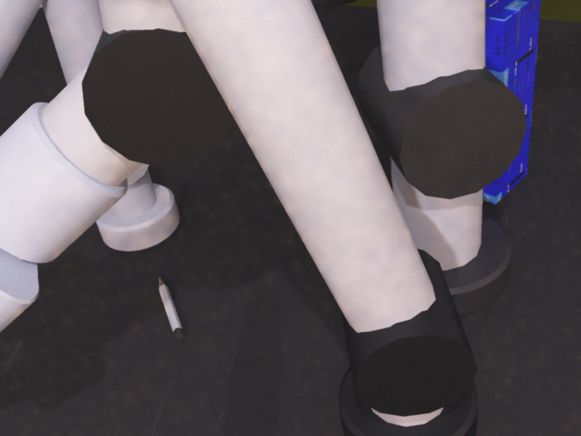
is the camera less than 0.4 m away from the pencil at x=171, y=311
(yes/no)
=> no
distance from camera to the point at x=449, y=386? I need it in m. Digits only.
=> 0.456
If I'm looking through this camera, how far away is the point at x=342, y=224? I need it in m. Digits only.
=> 0.384
